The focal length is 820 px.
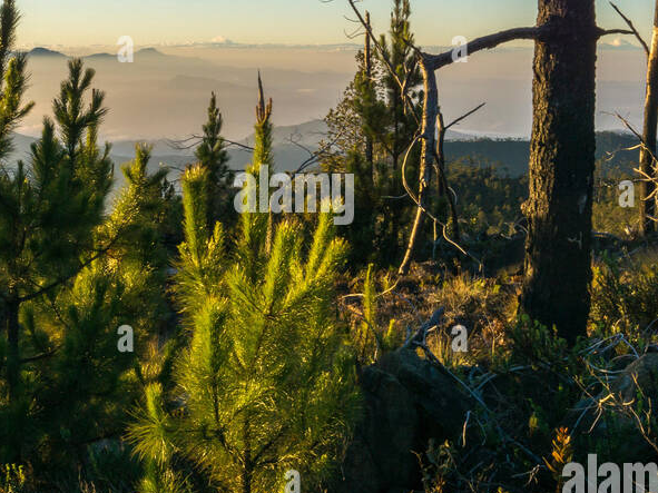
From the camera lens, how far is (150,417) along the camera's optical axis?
3399 millimetres

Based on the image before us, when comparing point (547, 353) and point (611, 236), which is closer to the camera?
point (547, 353)

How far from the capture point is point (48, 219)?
501cm

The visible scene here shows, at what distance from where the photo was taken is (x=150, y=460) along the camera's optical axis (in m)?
3.46

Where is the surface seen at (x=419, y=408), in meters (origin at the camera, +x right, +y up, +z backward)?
(0.55, -1.00, -5.06)

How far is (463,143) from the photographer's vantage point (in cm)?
6825

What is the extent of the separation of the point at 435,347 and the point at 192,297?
10.5 ft

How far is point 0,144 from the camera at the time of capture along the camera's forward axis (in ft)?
16.4

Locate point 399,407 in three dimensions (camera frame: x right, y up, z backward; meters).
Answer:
(0.41, -0.96, -4.89)

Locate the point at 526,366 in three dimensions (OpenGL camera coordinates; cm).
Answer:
(141, -86, -593)

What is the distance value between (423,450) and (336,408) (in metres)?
1.65

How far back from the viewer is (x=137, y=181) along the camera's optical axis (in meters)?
5.64

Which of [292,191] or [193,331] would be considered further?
[292,191]

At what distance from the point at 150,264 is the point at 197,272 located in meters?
1.88

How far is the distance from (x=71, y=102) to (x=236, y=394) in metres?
2.77

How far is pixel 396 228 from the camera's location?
1387 cm

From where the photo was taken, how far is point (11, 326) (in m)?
5.14

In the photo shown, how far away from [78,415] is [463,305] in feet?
14.4

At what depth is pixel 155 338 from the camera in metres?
6.07

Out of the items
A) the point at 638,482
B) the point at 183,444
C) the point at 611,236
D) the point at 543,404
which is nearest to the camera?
the point at 183,444

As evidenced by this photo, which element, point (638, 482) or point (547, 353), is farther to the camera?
point (547, 353)

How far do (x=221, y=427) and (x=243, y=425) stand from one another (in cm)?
9

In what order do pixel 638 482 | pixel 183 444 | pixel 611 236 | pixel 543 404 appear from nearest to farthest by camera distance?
pixel 183 444 → pixel 638 482 → pixel 543 404 → pixel 611 236
